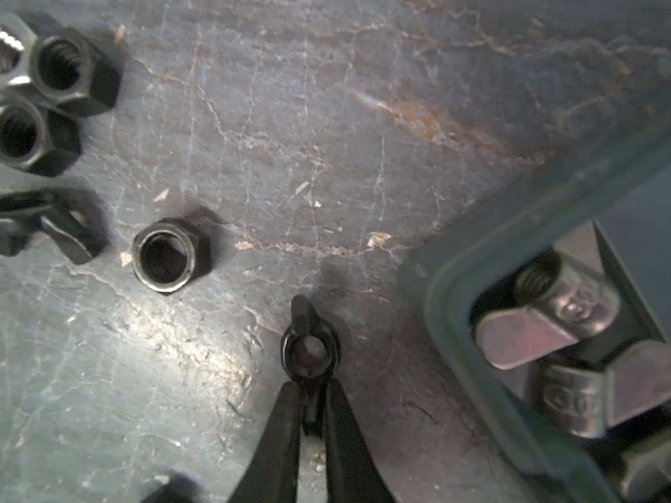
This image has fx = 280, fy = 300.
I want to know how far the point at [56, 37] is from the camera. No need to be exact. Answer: 78 millimeters
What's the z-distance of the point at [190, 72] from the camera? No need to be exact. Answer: 92 millimeters
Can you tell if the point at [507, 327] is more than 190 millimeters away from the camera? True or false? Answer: False
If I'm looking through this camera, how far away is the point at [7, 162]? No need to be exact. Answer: 79 millimeters
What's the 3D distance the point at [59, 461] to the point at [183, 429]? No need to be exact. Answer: 48 millimeters
